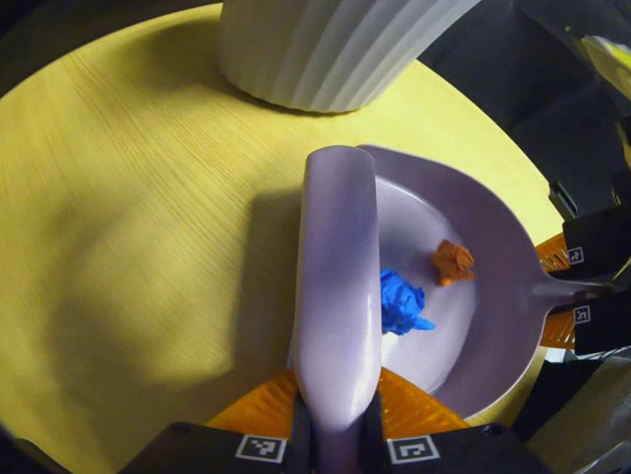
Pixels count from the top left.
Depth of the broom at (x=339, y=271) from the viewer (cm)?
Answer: 10.5 cm.
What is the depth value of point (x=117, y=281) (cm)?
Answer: 13.0 cm.
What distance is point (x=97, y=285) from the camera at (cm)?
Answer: 12.4 cm.
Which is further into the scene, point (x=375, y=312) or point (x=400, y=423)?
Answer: Point (x=375, y=312).
